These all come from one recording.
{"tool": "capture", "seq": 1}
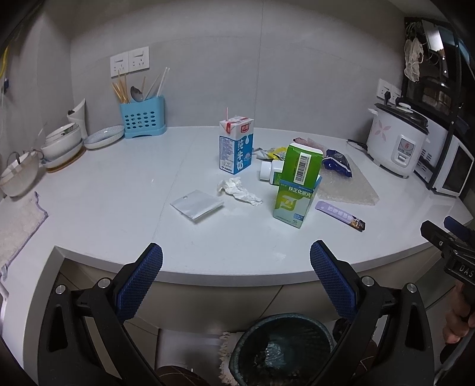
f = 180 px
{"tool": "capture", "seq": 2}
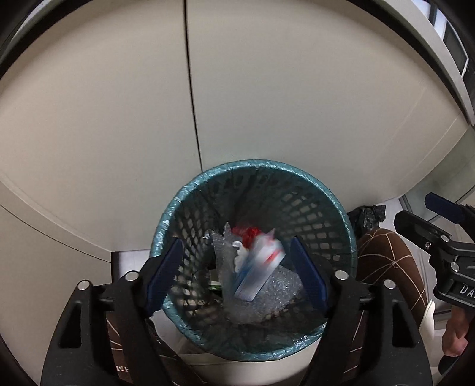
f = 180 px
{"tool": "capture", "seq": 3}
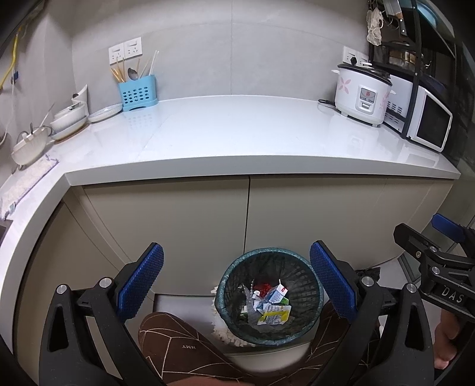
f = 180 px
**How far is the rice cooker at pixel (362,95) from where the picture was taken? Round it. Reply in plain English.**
Estimated at 46 cm.

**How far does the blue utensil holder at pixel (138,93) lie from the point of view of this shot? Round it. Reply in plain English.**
About 58 cm.

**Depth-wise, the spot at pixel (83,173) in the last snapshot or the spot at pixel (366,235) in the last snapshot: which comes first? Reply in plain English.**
The spot at pixel (83,173) in the last snapshot, it seems.

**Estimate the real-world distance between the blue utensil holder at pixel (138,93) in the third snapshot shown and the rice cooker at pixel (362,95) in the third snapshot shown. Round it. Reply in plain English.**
approx 86 cm

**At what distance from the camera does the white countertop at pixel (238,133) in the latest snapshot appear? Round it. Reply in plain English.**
The depth is 36 cm.

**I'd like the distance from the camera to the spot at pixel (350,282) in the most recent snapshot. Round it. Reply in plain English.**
That's 6 cm.

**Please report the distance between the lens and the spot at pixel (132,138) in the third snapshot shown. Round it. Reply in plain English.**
Somewhere near 37 cm.

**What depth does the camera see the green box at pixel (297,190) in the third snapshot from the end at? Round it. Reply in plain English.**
Roughly 24 cm.

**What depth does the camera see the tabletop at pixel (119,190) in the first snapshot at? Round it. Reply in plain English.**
The depth is 33 cm.

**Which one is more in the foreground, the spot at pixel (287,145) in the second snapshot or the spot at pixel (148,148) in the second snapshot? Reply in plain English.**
The spot at pixel (148,148) in the second snapshot, I think.

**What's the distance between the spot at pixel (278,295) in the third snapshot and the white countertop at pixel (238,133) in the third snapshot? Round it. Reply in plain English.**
approx 52 cm

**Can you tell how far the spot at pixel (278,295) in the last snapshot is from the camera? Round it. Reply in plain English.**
Roughly 54 cm from the viewpoint.

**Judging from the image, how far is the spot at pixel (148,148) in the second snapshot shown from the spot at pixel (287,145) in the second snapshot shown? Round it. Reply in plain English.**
Best guess: 19 cm.

